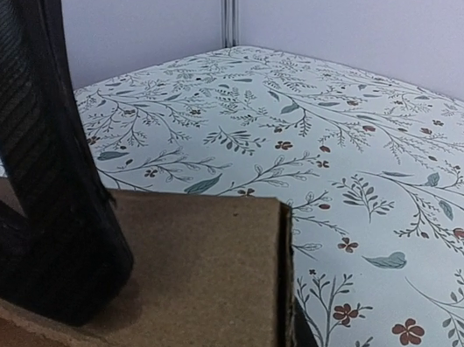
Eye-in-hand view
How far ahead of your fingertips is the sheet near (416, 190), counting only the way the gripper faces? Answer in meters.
0.13

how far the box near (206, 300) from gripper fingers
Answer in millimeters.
55

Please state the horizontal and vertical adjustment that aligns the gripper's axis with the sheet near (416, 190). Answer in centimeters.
12 right and 3 down

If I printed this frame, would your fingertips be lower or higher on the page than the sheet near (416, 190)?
lower

